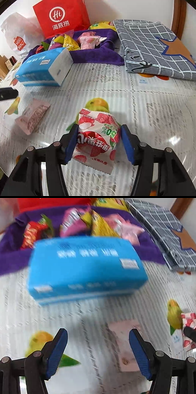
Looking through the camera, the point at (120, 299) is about 19.0 centimetres away.
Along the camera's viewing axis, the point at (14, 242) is 18.4 centimetres out.
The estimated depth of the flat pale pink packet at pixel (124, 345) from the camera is 13.3 centimetres.
